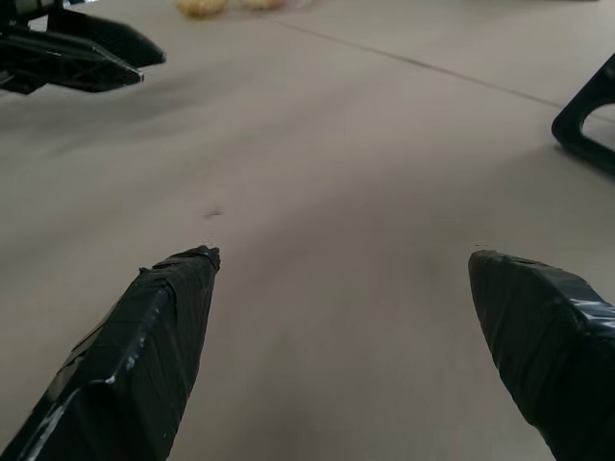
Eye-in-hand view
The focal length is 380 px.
1. Please tell me the depth of the surface at (113, 210) as seen from the camera.
186 millimeters.
2. Between the surface at (274, 420) and the surface at (258, 184), how much farther out is the latter?
98 millimeters.
3. How long would a straight line from the surface at (113, 210) to the surface at (164, 277) be?
130 millimeters.
